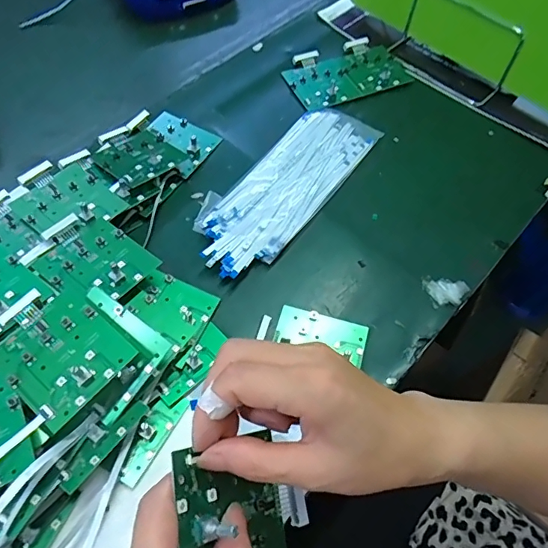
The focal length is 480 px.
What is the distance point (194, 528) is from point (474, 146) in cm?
52.1

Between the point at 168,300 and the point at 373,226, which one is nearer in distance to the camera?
the point at 168,300

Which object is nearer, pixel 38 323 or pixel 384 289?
pixel 38 323

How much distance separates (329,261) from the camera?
474 mm

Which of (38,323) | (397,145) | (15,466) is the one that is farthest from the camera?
(397,145)

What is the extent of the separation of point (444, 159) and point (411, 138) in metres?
0.046

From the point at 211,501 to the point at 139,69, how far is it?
22.57 inches

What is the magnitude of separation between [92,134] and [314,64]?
0.299 metres

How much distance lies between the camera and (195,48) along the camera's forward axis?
67.0cm

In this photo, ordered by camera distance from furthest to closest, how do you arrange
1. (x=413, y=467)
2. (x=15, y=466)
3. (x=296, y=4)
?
1. (x=296, y=4)
2. (x=15, y=466)
3. (x=413, y=467)

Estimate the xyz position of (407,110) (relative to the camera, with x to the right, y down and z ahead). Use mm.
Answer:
(170, -208, 605)

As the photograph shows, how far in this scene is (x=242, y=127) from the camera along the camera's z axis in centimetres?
56.3

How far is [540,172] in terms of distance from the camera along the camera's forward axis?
0.543 m

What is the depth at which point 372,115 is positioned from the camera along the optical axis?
584 millimetres

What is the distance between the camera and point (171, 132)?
55.1cm

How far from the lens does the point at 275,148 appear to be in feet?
1.777

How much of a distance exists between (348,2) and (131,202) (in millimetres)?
476

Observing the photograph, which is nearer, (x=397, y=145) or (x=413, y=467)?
(x=413, y=467)

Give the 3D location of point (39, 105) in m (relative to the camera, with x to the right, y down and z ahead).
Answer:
(-0.289, -0.208, 0.587)

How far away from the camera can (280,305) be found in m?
0.441

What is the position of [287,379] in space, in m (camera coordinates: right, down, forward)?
(0.006, 0.048, 0.216)

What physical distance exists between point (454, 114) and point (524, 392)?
1.461 feet

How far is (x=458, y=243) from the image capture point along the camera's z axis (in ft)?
1.603
